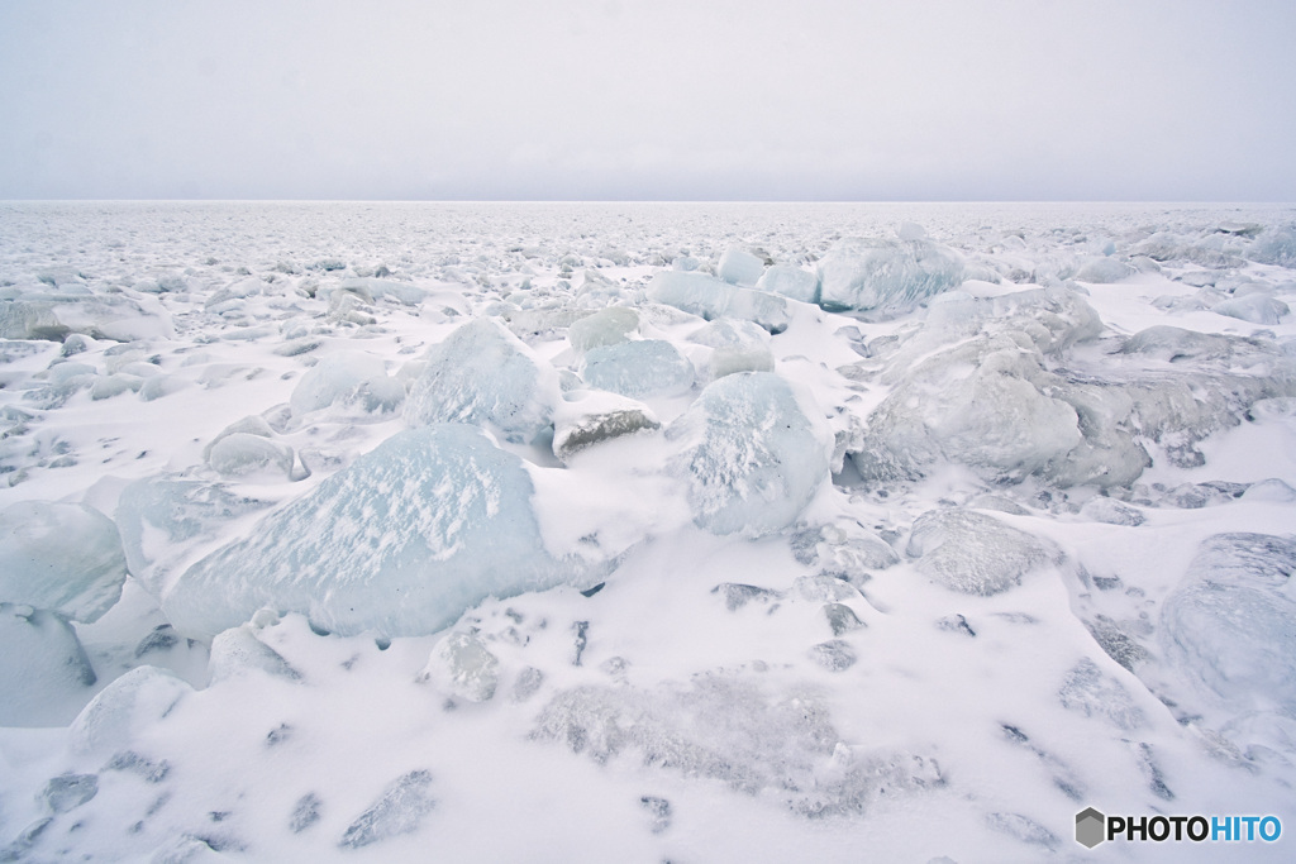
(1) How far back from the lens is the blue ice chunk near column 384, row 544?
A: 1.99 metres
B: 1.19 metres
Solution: A
